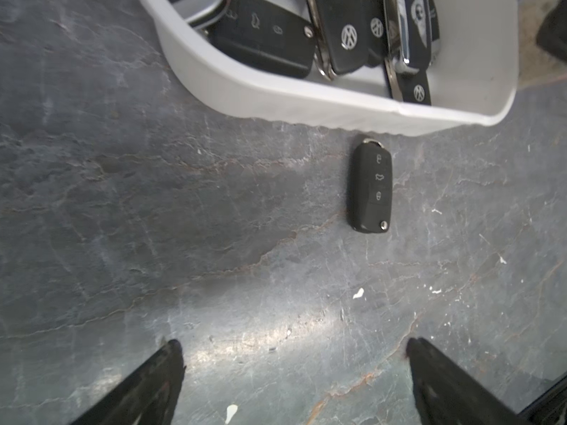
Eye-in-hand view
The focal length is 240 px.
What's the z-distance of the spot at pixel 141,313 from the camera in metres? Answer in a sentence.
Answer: The spot at pixel 141,313 sits about 0.133 m away.
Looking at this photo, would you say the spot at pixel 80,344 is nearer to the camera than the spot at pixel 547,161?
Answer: Yes.
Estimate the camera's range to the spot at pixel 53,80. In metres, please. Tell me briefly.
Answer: Depth: 0.121 m.
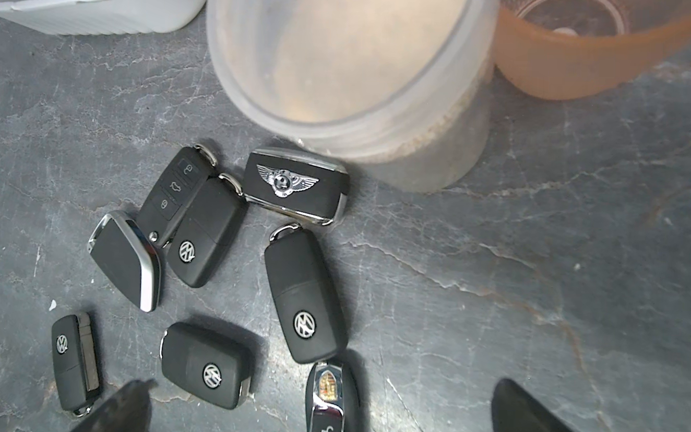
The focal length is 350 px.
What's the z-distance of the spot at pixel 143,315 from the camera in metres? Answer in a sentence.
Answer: The spot at pixel 143,315 sits about 0.252 m away.
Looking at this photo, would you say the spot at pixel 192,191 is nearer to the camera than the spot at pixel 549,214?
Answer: No.
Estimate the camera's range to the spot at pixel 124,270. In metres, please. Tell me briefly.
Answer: Depth: 0.241 m.
